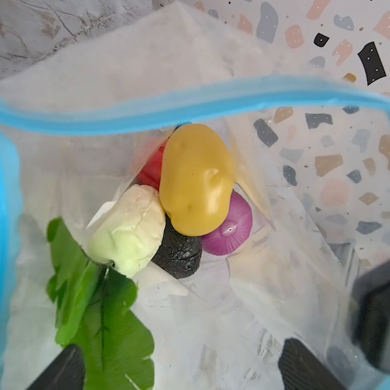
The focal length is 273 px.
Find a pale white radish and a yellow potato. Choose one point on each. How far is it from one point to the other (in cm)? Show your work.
Pale white radish: pixel (130, 229), depth: about 20.2 cm
Yellow potato: pixel (195, 178), depth: about 22.5 cm
Gap in the image plane: about 6.1 cm
Depth gap = 22.5 - 20.2 = 2.3 cm
Total distance = sqrt(gap in the image plane^2 + depth gap^2) = sqrt(6.1^2 + 2.3^2) = 6.5 cm
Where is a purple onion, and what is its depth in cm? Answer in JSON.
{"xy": [232, 225], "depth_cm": 27.6}
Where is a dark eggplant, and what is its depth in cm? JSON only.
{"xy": [179, 254], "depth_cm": 26.5}
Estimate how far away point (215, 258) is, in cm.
35.7
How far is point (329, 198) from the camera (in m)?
0.557
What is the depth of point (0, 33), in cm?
26.6
